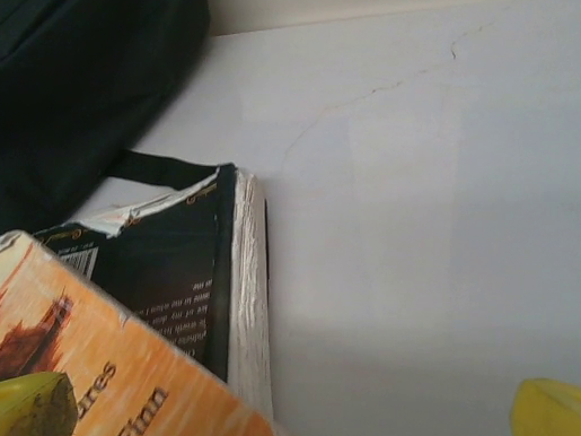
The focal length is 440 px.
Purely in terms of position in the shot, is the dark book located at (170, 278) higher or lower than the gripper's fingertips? higher
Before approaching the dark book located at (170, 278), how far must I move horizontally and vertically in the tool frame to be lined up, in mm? left 56, down 36
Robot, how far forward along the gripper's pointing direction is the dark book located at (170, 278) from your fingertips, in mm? 106
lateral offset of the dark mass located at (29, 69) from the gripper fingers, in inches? left 6
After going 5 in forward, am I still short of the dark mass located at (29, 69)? yes
